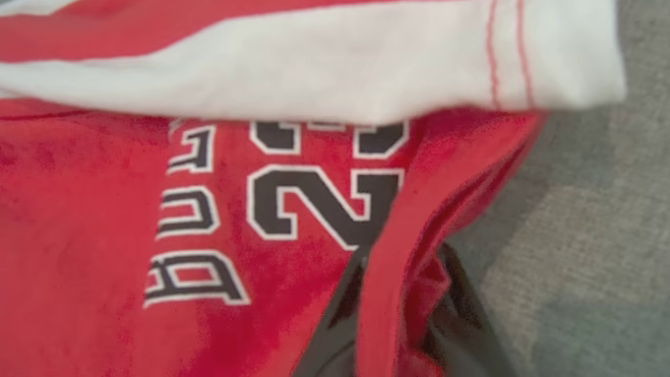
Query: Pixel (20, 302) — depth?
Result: 5.9 inches
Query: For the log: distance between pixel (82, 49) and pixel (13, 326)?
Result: 3.4 inches
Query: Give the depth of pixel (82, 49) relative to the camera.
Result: 6.4 inches
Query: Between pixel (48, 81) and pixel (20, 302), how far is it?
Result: 2.7 inches
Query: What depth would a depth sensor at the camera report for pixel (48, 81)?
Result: 6.4 inches
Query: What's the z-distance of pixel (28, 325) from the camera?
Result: 5.8 inches
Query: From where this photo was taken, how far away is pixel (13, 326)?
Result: 5.8 inches
